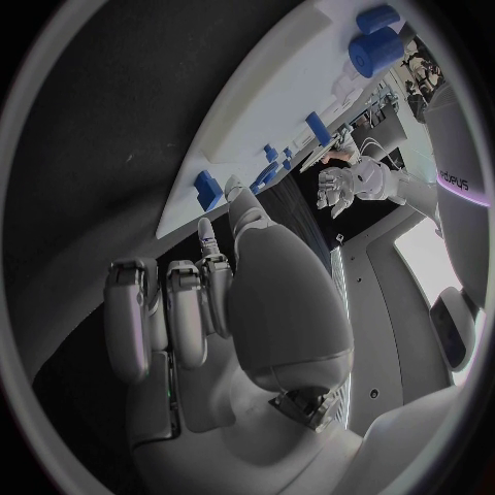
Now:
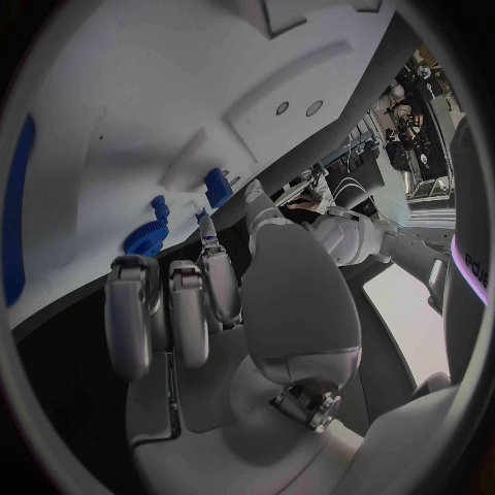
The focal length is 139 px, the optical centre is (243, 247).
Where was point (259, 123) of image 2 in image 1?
[325, 121]
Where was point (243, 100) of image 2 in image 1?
[323, 115]
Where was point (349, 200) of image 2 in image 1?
[374, 154]
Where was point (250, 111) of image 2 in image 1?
[325, 119]
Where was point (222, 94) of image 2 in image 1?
[320, 115]
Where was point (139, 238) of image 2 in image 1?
[270, 172]
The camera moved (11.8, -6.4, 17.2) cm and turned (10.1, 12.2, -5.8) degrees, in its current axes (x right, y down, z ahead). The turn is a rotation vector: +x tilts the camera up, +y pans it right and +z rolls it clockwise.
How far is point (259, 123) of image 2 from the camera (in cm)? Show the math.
Same point in image 1: (325, 121)
Lens distortion: too large to triangulate
Depth by eye ~ 9.4 cm
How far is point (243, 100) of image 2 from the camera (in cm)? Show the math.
Same point in image 1: (323, 115)
Lens distortion: too large to triangulate
Depth by eye ~ 7.2 cm
